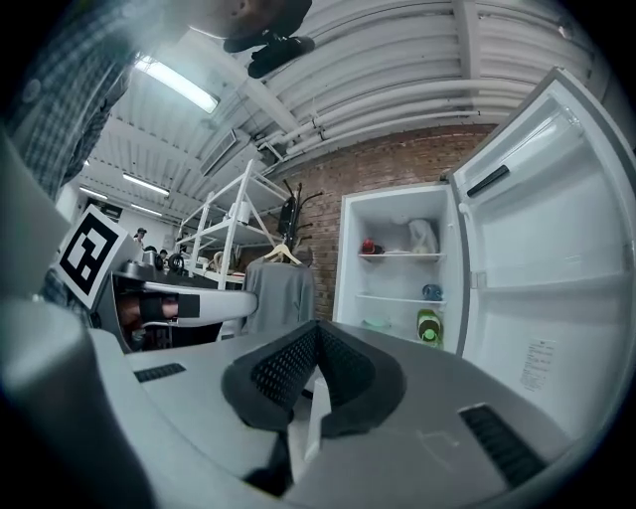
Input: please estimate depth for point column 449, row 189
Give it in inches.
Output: Somewhere near 17.1 inches.
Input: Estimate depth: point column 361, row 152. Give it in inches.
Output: That's 54.2 inches.
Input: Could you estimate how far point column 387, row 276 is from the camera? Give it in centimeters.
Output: 89.4 centimeters.
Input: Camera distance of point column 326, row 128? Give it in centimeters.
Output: 131.9 centimeters from the camera.
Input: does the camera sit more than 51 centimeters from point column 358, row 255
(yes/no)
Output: Yes
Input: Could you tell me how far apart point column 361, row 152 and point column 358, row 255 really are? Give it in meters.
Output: ~1.273 meters
